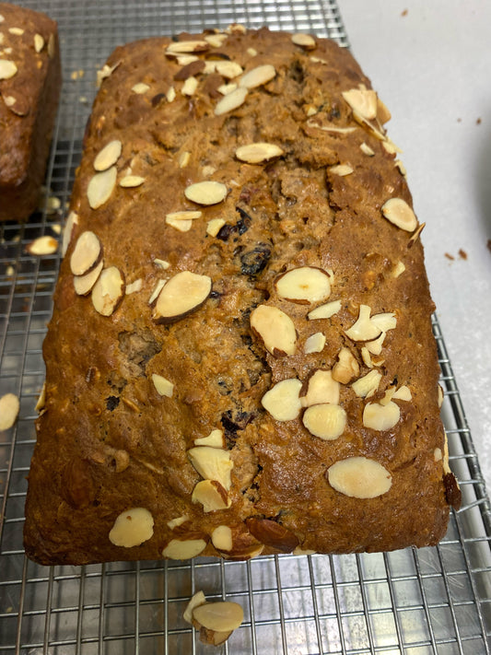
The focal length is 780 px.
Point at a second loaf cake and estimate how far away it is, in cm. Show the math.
Pixel: (239, 317)
Endpoints: (231, 556), (246, 33)
Apparent span = √((246 - 231)² + (556 - 33)²) = 523 px
Real span ≈ 17.0 cm
Depth = focal length · real span / apparent span = 780 · 17.0 / 523 = 25.4 cm
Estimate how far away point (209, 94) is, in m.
0.297
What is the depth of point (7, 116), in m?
0.334
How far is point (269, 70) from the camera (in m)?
0.302
